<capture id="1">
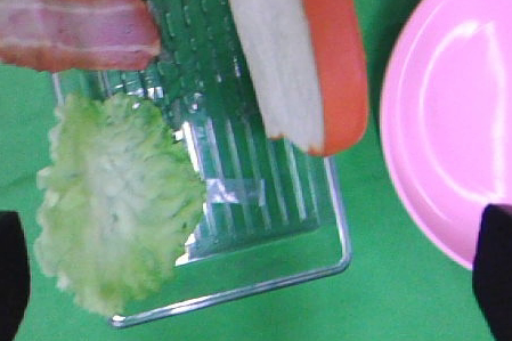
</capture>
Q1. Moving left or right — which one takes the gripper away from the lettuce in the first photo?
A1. Right.

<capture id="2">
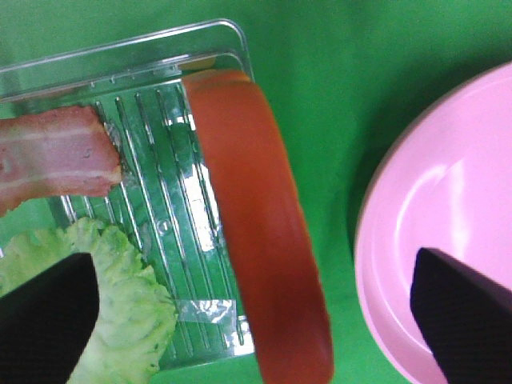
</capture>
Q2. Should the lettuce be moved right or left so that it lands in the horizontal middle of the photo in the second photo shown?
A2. Right.

